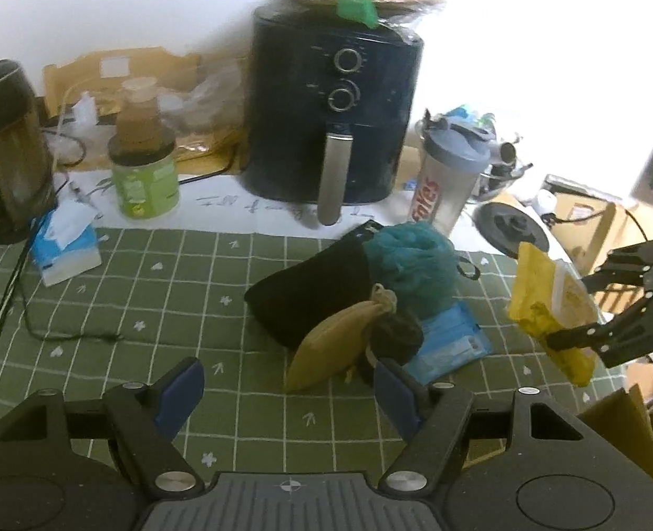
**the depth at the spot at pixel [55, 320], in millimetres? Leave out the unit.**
365

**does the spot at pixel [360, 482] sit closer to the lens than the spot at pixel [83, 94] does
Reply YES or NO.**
YES

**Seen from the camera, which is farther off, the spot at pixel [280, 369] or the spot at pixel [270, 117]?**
spot at pixel [270, 117]

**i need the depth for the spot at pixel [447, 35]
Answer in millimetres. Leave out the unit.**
703

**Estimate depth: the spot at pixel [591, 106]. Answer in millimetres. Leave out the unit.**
793

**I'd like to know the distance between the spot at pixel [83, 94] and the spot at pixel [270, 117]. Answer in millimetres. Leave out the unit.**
398

